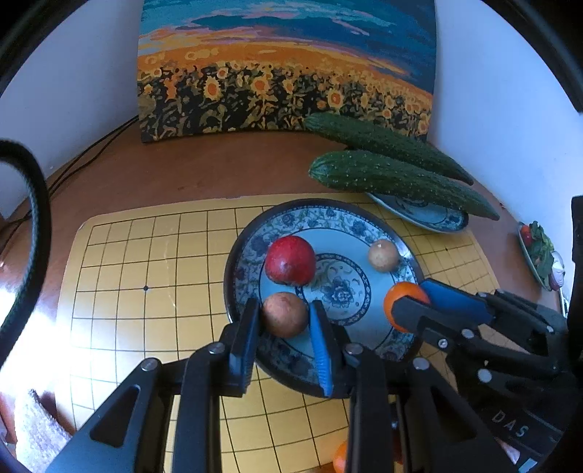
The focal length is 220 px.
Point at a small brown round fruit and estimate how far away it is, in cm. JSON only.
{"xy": [284, 309], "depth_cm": 10.9}
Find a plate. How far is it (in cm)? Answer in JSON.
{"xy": [341, 232], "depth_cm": 18.0}
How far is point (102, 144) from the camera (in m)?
0.23
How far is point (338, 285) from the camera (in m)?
0.15
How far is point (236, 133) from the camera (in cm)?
26.8
